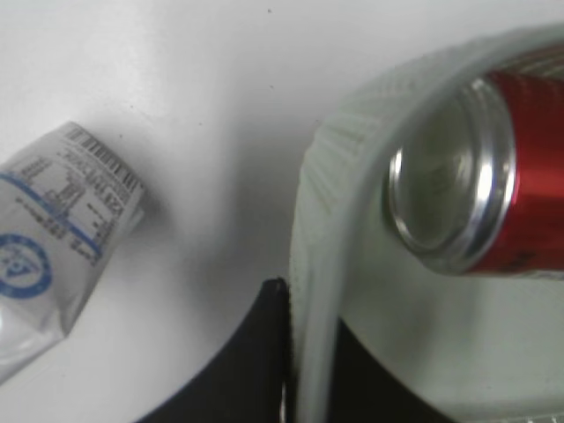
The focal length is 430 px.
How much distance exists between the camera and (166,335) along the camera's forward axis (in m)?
0.20

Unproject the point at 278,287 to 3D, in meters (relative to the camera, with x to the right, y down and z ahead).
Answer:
(-0.002, 0.023, 0.112)

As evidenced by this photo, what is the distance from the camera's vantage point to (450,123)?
16.1 cm

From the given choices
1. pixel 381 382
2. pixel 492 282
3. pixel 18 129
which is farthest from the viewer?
pixel 492 282

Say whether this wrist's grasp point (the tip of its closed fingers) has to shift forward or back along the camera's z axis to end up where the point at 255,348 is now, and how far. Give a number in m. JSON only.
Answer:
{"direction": "back", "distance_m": 0.037}

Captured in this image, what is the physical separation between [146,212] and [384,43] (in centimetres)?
12.5

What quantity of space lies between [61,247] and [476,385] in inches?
7.71

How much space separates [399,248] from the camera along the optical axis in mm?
180

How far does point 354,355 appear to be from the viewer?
80 millimetres

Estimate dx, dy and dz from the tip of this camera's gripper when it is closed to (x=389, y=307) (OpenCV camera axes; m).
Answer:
(0.043, 0.014, 0.067)

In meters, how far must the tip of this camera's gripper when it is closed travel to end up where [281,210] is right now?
0.08

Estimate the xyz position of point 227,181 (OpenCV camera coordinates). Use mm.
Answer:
(-25, -8, 189)

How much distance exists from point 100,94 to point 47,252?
9.3 centimetres

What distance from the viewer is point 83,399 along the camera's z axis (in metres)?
0.21

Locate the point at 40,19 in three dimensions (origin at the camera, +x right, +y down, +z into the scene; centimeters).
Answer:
(-9.1, -6.7, 16.2)

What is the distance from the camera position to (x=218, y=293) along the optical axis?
0.20 m

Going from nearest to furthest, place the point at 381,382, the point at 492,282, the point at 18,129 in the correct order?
the point at 381,382 → the point at 18,129 → the point at 492,282

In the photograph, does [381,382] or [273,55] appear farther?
[273,55]

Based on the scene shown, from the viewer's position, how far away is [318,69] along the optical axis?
0.18 meters

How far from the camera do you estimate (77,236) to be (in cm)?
11.2

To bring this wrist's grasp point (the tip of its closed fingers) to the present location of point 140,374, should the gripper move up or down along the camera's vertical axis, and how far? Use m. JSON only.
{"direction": "down", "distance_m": 0.051}

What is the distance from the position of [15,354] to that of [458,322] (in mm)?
174

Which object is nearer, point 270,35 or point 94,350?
point 270,35

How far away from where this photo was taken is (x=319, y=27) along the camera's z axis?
0.582 ft

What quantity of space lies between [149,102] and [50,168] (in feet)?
0.20

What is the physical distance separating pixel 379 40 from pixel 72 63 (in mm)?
123
